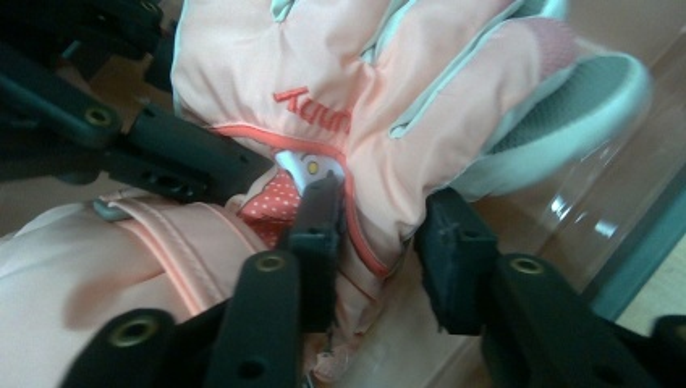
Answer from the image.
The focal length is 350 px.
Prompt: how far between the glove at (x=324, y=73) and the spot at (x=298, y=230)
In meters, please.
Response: 0.044 m

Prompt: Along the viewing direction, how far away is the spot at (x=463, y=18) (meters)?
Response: 0.083 m

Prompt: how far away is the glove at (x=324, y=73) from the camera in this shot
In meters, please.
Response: 0.093 m

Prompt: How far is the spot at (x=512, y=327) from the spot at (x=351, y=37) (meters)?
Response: 0.076 m

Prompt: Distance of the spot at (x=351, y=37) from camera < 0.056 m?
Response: No

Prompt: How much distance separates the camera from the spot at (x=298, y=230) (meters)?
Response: 0.073 m

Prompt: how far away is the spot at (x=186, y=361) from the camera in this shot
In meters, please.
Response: 0.056 m

